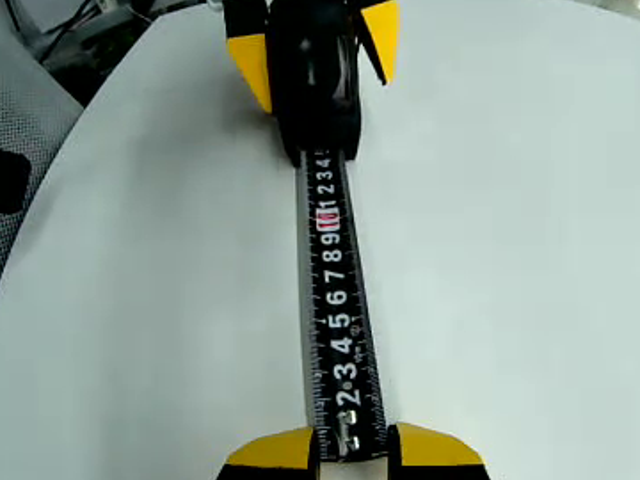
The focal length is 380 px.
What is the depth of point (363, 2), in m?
0.172
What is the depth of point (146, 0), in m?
0.804
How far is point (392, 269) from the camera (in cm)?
16.8
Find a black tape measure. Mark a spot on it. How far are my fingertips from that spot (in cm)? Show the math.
Where the fingertips would meet: at (366, 415), depth ≈ 12.5 cm
Black tape measure: at (344, 367), depth ≈ 12.9 cm
Forward = object depth − fingertip depth = 12.9 − 12.5 = 0.4 cm
Right of the fingertips ≈ -0.8 cm
Down from the fingertips ≈ -1.8 cm
Distance = √(forward² + right² + down²) = √(0.4² + (-0.8)² + (-1.8)²) = 2.0 cm
